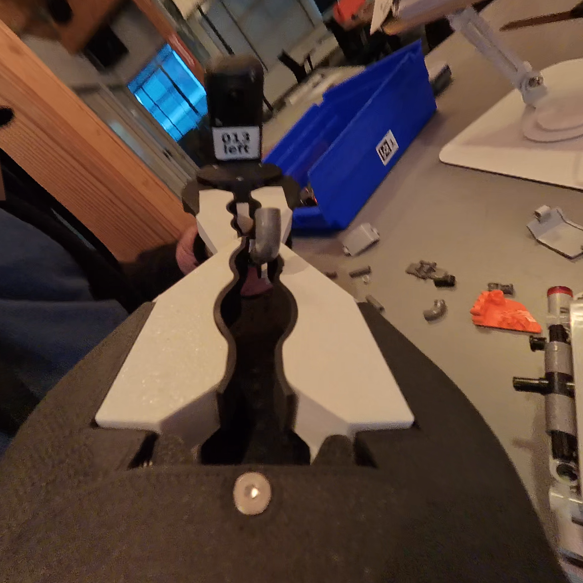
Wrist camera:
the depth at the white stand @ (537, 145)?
~33.8 cm

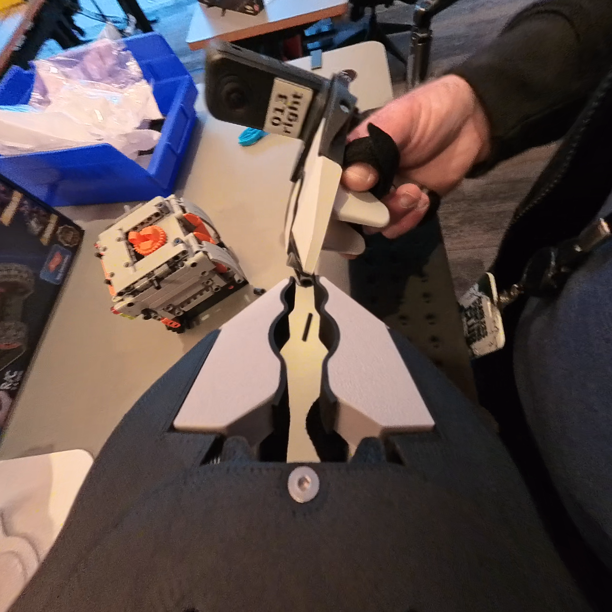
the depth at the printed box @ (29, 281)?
~33.4 cm

